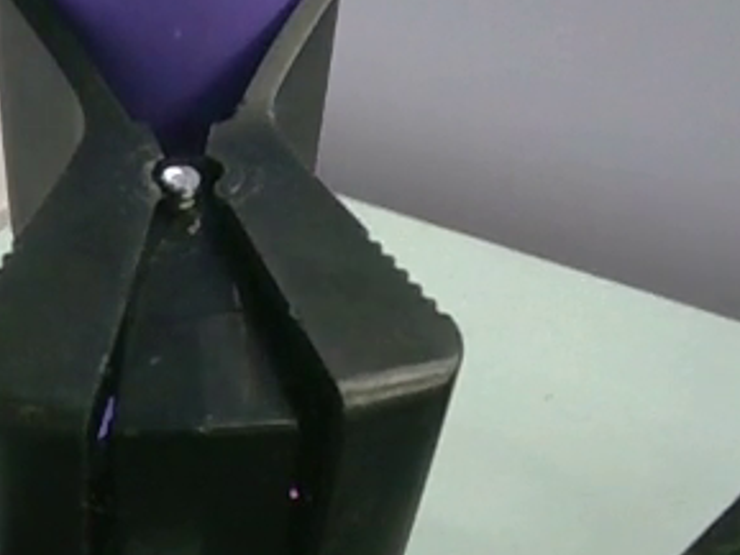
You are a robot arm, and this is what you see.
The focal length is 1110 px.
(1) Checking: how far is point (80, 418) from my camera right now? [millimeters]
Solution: around 75 mm
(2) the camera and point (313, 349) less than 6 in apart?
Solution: yes
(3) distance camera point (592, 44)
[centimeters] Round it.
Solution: around 77 cm
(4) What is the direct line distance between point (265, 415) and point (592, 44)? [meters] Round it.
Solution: around 0.72 m
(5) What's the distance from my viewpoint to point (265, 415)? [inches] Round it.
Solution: around 3 in
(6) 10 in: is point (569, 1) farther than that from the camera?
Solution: yes
